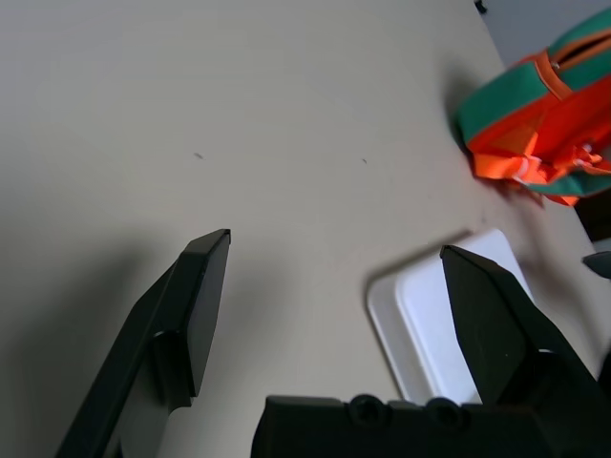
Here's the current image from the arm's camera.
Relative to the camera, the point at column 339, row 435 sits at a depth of 2.4 in.
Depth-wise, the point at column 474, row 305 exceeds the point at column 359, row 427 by 1.8 in.
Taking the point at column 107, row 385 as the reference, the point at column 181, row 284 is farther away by 0.9 in.
